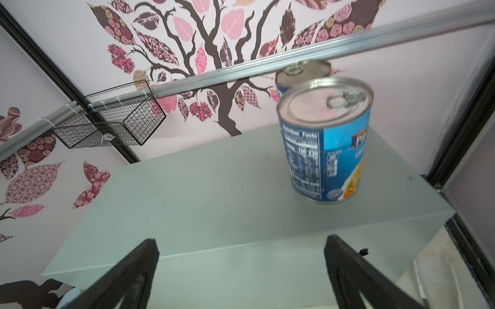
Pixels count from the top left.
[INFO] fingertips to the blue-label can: right: 7.9 cm, up: 1.5 cm and forward: 7.7 cm
